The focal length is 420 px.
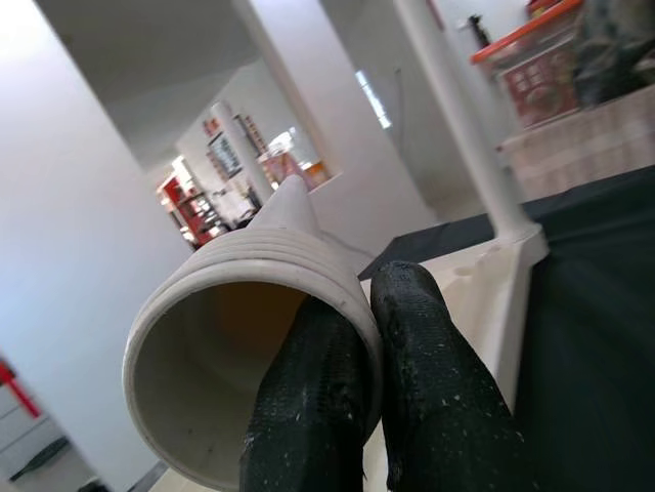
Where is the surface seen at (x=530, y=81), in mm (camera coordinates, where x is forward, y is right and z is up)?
(1119, 554, 427)

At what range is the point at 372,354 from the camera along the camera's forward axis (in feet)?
0.23

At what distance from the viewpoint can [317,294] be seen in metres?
0.07

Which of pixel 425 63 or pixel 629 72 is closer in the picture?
pixel 425 63

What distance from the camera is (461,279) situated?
1.709 feet

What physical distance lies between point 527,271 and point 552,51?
85.2 cm

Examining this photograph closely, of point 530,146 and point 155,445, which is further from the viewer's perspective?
point 530,146

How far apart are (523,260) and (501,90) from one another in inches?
34.15

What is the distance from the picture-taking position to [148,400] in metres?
0.08

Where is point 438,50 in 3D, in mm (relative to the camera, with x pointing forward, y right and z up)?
(470, 128, 214)

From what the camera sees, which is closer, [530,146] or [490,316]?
[490,316]

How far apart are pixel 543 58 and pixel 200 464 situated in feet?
4.17

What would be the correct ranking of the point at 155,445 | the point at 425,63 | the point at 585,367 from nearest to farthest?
the point at 155,445, the point at 585,367, the point at 425,63

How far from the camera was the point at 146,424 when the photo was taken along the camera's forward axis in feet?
0.24

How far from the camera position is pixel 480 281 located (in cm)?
49.2

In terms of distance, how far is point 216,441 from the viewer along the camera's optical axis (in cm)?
8.4

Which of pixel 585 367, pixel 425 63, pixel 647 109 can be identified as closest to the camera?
pixel 585 367

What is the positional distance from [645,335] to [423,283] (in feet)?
1.10

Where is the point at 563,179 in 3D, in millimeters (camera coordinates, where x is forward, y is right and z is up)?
(1149, 660, 165)

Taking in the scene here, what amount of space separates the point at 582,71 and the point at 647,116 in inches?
7.28

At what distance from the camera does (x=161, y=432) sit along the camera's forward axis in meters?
0.08

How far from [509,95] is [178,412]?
4.259 feet

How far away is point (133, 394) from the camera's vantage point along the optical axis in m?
0.07
